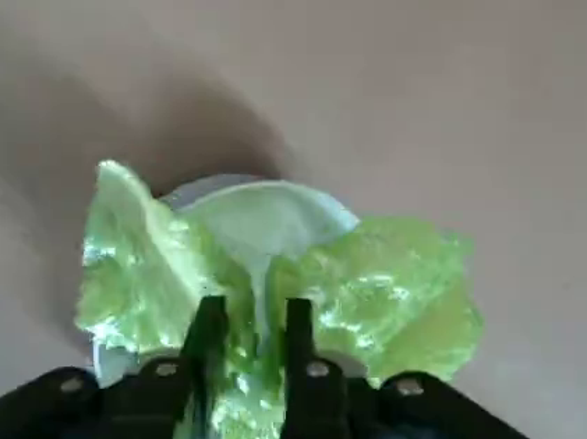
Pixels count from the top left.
<question>How does the arm need to move the fingertips, in the gripper frame, to reach the lettuce seen at [389, 289]? (in inches)</question>
<answer>Right by 1.5in / up by 0.4in / forward by 0.0in.</answer>
